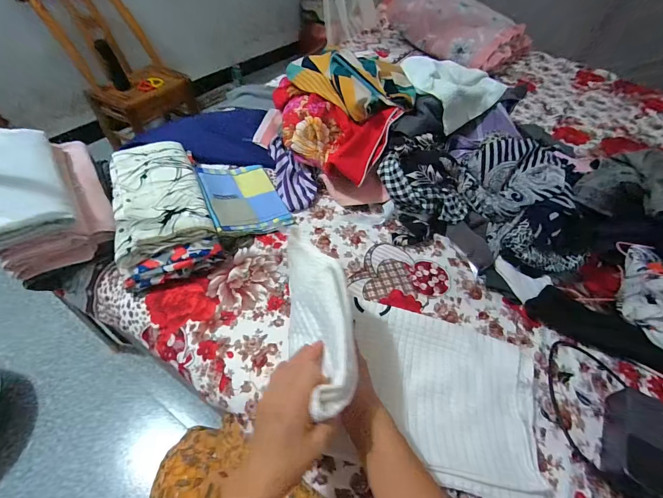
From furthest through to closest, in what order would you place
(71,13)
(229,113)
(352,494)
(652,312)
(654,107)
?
(71,13)
(654,107)
(229,113)
(652,312)
(352,494)

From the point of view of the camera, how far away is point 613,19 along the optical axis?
1.28m

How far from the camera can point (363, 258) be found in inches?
23.93

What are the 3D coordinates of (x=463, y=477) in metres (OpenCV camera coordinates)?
(0.162, 0.279, 0.389)

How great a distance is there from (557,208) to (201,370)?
2.075 feet

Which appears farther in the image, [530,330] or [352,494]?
[530,330]

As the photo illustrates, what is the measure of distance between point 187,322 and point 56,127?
144.8 cm

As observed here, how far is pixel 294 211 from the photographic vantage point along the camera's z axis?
0.66 m

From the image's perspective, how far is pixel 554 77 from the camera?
1176 mm

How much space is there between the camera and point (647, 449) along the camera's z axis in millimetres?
400

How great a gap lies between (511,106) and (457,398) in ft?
2.12

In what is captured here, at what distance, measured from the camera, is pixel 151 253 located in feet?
1.71

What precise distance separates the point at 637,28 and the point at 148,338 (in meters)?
1.92

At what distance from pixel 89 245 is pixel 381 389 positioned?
0.52 meters

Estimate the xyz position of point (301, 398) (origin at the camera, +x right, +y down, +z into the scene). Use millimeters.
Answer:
(-29, 145, 308)

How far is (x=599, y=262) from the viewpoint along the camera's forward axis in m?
0.64

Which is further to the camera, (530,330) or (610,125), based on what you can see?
(610,125)

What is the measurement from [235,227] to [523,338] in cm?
53.6

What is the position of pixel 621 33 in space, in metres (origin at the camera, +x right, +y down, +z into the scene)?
(1.161, -0.863, 1.275)

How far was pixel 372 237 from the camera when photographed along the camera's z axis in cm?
64.5

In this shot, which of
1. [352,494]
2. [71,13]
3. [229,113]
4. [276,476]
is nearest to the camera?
[276,476]

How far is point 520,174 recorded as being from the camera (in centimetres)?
58.2
